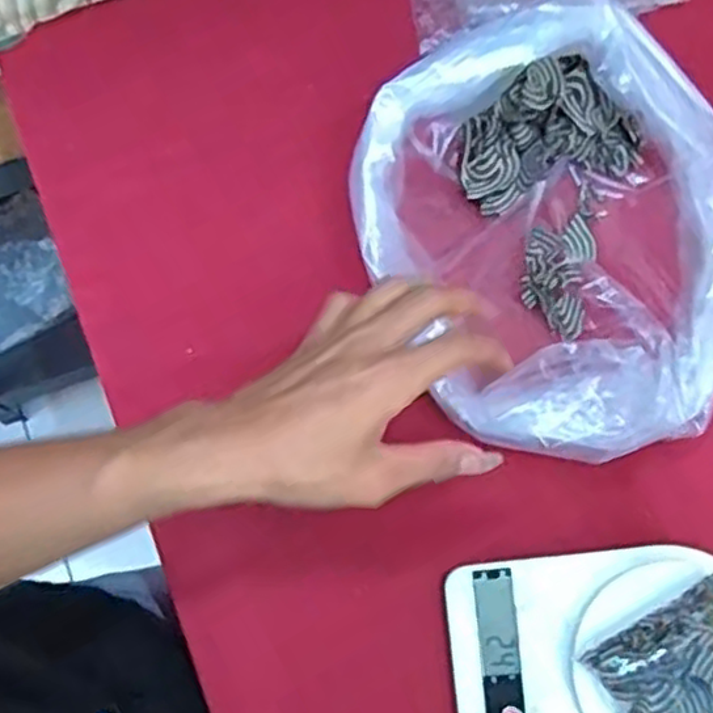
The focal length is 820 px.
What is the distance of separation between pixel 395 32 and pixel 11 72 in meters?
0.273

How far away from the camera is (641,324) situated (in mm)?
482

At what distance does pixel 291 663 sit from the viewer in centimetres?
47.6

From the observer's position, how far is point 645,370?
0.458 meters

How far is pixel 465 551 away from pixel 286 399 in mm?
169

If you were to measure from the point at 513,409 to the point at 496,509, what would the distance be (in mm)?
64

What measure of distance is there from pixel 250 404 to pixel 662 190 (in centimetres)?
30.3

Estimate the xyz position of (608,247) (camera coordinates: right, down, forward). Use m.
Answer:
(0.162, -0.070, 0.523)

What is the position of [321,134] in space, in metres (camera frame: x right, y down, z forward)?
(-0.020, -0.138, 0.536)

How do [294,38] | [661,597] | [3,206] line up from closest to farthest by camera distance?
1. [661,597]
2. [294,38]
3. [3,206]

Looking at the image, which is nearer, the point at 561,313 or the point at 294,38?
the point at 561,313

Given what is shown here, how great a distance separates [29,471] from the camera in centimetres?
37.1

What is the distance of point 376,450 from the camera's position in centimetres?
38.1

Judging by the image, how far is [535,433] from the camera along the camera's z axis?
0.458 m

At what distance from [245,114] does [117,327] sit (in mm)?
158

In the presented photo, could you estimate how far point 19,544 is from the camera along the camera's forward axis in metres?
0.377

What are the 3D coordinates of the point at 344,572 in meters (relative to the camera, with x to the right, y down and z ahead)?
(-0.007, 0.129, 0.486)

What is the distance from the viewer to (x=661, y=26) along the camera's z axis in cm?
56.9

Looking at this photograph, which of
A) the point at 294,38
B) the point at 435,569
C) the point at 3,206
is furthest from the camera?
the point at 3,206

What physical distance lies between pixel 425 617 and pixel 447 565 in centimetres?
3.3

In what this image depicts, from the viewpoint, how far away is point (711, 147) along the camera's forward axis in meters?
0.480

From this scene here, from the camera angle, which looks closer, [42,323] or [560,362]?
[560,362]

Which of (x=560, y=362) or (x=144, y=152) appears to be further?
(x=144, y=152)
